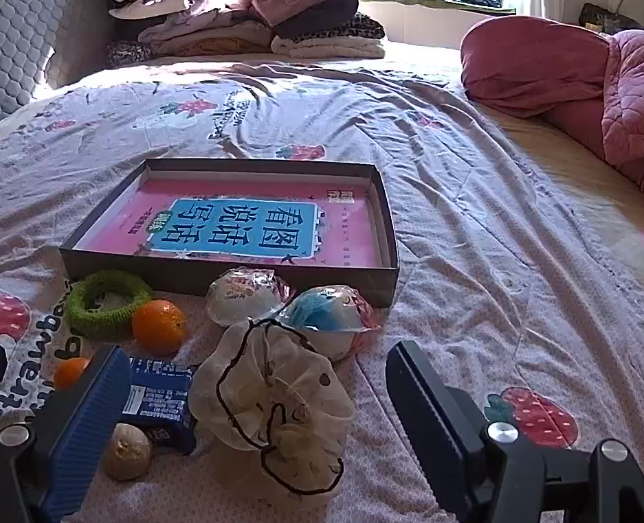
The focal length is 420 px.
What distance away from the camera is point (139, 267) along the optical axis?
0.331 metres

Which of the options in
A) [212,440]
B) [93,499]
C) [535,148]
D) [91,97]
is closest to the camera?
[93,499]

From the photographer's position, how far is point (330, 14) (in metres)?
1.200

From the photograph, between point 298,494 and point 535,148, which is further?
point 535,148

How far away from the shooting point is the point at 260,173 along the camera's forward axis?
518 millimetres

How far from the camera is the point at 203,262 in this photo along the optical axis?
1.075ft

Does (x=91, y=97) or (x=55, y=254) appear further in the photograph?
(x=91, y=97)

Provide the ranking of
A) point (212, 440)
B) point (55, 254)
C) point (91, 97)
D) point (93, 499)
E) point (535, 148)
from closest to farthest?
point (93, 499)
point (212, 440)
point (55, 254)
point (535, 148)
point (91, 97)

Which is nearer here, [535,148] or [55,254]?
[55,254]

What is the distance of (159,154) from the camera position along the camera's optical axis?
22.82 inches

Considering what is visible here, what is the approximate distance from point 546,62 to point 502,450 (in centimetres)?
94.6

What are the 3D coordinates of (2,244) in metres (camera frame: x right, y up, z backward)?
(-0.354, 0.014, -0.373)

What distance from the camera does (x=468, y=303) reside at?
348 millimetres

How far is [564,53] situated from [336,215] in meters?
0.719

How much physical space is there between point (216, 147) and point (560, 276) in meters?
0.498

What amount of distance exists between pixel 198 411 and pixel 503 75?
930mm

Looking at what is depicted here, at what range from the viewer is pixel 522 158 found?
2.066 ft

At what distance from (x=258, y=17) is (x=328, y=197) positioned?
3.568ft

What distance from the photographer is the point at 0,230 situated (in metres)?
0.390

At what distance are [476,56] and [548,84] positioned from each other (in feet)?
0.663

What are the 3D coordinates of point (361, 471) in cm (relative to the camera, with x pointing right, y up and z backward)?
(2.7, -12.4, -22.9)

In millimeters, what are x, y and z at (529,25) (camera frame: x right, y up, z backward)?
(498, 522, -774)

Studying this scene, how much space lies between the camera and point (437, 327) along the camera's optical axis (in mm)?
331
